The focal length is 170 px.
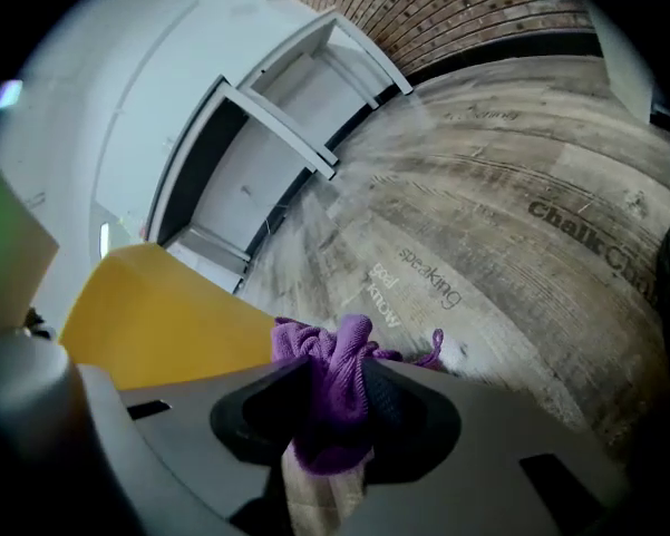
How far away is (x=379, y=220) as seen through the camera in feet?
1.122

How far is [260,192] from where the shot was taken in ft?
4.643

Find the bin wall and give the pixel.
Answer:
(165, 318)

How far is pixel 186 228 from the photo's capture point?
127.5 centimetres

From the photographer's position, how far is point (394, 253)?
0.267m

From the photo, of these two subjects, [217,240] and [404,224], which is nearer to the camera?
[404,224]

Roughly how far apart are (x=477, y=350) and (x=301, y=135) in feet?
3.825

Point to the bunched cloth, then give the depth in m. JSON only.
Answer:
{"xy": [322, 346], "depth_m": 0.104}

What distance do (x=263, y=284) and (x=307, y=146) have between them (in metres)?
0.710

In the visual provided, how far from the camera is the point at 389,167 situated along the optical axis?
430 millimetres

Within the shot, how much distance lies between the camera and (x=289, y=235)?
0.864 meters

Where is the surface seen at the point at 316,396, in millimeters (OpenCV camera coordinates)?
(-12, 82, 91)

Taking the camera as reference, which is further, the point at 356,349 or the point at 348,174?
the point at 348,174

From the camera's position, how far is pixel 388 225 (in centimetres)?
31.1

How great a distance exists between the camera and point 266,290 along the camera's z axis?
699 millimetres

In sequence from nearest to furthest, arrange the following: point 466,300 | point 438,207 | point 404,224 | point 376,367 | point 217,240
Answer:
point 376,367 < point 466,300 < point 438,207 < point 404,224 < point 217,240

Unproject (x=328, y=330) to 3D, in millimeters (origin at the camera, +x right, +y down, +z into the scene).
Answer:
(-12, 113, 293)

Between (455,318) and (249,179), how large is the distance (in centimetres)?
169.8

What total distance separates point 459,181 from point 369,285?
23.7 cm
